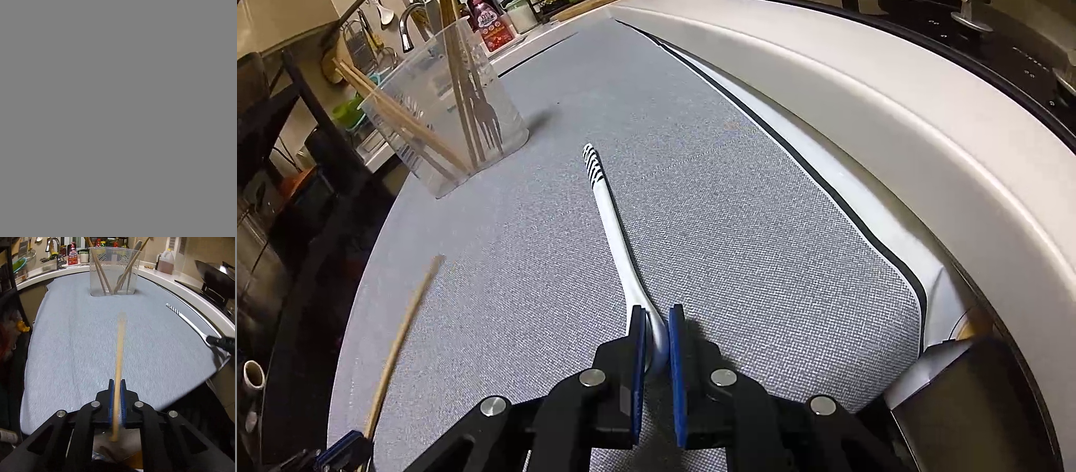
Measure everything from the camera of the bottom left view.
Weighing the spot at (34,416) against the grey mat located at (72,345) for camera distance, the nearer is the spot at (34,416).
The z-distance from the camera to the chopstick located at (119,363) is six inches.
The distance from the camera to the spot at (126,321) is nine inches.
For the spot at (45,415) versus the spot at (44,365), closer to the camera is the spot at (45,415).
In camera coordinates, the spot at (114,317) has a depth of nine inches.
